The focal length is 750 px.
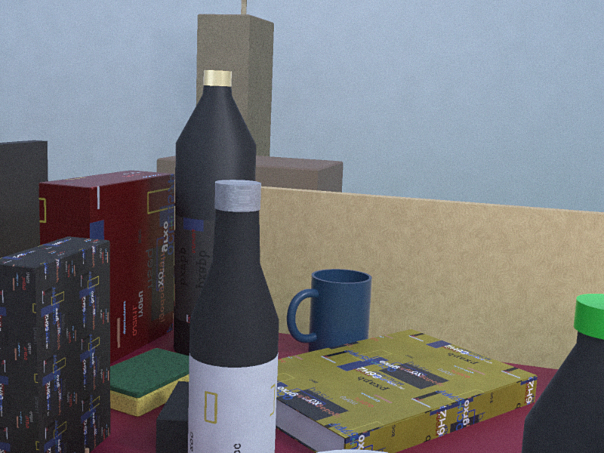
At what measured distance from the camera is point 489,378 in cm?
71.9

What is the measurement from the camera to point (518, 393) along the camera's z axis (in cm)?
71.7

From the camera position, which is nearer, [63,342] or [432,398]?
[63,342]

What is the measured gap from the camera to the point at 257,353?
0.484 metres

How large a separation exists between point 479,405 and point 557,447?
36.9 centimetres

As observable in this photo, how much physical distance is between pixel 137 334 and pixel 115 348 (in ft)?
0.137

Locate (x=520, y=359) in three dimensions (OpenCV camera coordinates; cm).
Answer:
(30.1, 18.4, 103.0)

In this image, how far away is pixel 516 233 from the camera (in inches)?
39.56

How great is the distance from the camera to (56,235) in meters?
0.751

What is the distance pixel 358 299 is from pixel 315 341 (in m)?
0.070

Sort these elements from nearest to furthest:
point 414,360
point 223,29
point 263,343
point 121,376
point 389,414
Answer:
point 263,343, point 389,414, point 121,376, point 414,360, point 223,29

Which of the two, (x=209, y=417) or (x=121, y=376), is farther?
(x=121, y=376)

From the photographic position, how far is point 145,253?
83.4 centimetres

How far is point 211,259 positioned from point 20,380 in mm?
302

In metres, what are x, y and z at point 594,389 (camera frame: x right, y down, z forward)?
(0.126, 0.070, 0.321)

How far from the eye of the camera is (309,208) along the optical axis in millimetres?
1081

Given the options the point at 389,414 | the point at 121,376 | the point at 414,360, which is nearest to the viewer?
the point at 389,414

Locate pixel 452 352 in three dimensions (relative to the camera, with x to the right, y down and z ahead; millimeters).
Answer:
(159, 133, 788)

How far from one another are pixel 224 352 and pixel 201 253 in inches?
12.85

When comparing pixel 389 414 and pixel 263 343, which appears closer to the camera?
pixel 263 343

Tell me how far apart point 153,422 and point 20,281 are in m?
0.212

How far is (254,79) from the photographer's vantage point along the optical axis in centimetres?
251.9

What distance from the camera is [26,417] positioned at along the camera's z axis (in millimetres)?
523
